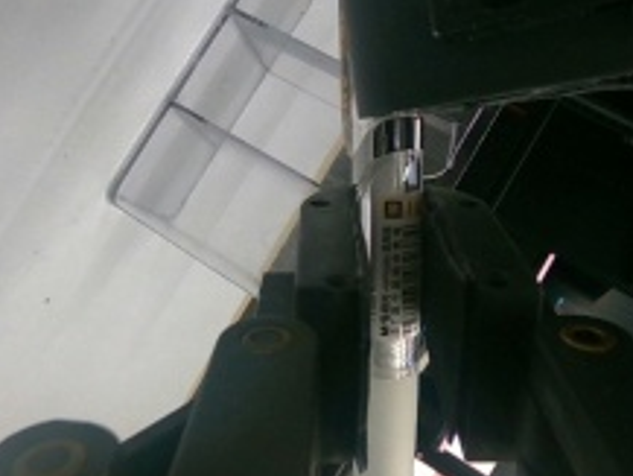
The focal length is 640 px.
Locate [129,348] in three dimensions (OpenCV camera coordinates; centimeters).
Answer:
(-9.3, 5.5, 32.1)

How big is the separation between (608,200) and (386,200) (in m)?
2.707

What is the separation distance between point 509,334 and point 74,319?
222 millimetres

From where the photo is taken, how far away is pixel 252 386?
6.4 cm

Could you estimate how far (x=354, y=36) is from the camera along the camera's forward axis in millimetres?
72

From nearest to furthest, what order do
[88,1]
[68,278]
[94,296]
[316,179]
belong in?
[88,1] < [316,179] < [68,278] < [94,296]

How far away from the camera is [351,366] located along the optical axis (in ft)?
0.259

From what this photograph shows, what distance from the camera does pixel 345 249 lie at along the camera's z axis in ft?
0.277

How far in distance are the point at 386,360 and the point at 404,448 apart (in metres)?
0.015

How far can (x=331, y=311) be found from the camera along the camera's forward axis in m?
0.077

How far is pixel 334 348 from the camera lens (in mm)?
78

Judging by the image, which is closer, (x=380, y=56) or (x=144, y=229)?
(x=380, y=56)

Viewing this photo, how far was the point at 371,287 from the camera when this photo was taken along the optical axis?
9.0cm

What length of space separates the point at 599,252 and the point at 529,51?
8.762ft

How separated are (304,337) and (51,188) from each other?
15.9cm

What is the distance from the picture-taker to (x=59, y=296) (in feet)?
0.793

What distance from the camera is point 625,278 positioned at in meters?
2.468

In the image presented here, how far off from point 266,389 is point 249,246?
0.507 ft

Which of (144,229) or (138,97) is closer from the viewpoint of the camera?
(138,97)

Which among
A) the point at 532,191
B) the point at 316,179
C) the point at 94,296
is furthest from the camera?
the point at 532,191

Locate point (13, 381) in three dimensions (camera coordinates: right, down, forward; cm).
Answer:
(-11.4, 5.4, 24.4)

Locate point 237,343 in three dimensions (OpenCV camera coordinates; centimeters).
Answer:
(-0.9, 1.2, 7.1)

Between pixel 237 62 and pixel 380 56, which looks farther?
pixel 237 62
